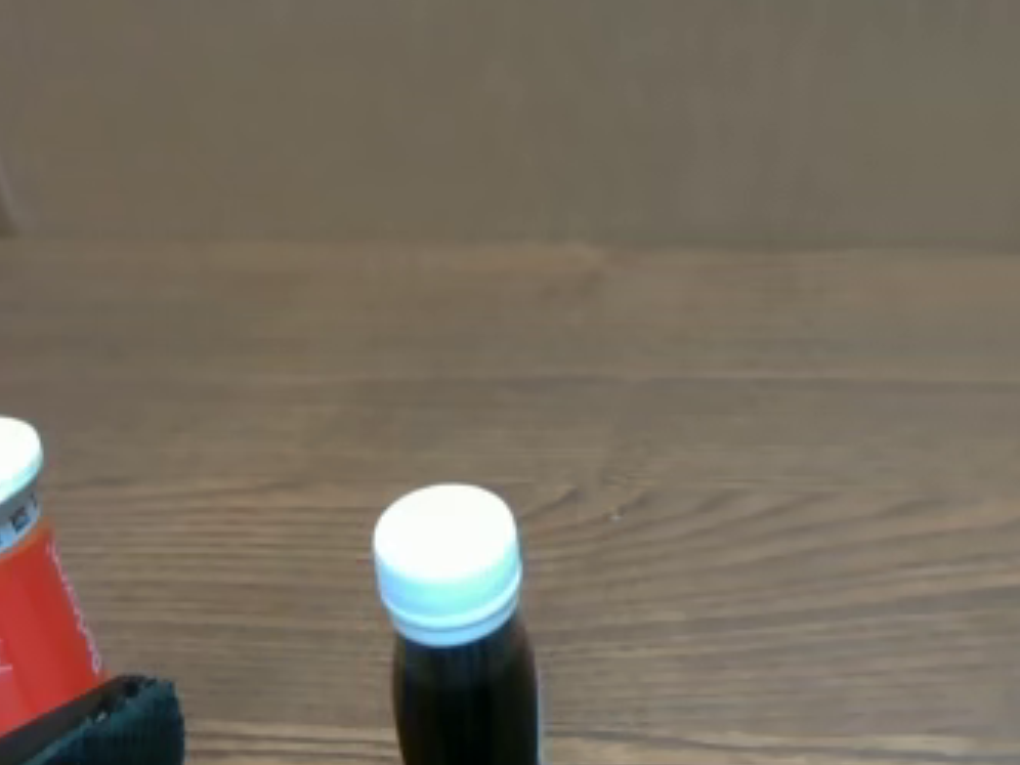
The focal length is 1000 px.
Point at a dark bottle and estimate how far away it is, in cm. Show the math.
Location: (443, 545)
Endpoints: (398, 717), (538, 699)
Size in pixels = sqrt((538 - 398)^2 + (717 - 699)^2) = 141 px
True size ≈ 3.0 cm
Depth = focal length * true size / size in pixels = 1000 * 3.0 / 141 = 21.3 cm
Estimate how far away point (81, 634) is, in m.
0.206
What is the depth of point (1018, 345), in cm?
50.5
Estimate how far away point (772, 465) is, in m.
0.418
